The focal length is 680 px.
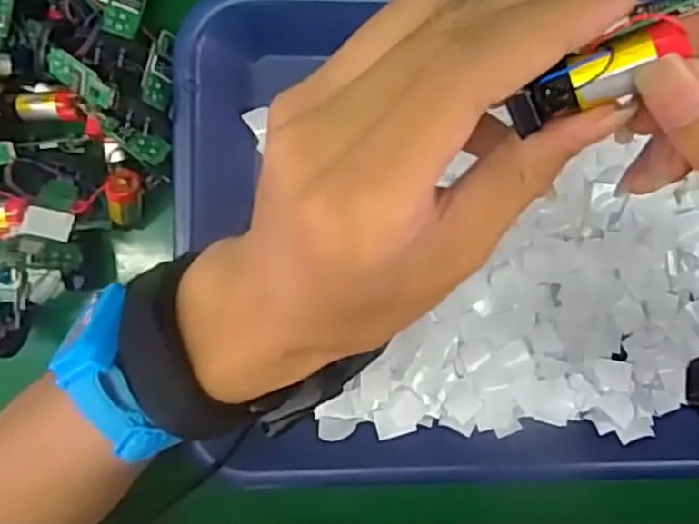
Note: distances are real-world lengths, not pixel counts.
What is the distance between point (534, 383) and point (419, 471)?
0.08 m

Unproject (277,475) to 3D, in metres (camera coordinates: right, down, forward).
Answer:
(-0.031, 0.105, 0.368)

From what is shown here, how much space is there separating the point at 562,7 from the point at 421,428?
0.895ft

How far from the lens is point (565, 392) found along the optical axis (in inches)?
14.07

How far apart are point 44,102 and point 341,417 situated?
0.729ft

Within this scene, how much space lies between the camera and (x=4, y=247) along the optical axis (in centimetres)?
36.6

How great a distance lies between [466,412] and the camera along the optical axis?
364 mm

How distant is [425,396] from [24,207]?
222 mm

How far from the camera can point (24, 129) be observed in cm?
38.8

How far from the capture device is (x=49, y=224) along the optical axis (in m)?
0.38

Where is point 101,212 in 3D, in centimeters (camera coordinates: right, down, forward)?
(-12.5, -2.9, 39.6)

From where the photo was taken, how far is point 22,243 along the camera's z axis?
0.37m

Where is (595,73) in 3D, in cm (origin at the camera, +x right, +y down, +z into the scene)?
(5.7, -4.3, 14.4)

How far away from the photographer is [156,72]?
0.36 meters

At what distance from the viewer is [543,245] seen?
13.98 inches

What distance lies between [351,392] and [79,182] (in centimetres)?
17.9

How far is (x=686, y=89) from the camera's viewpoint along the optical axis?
0.458 feet
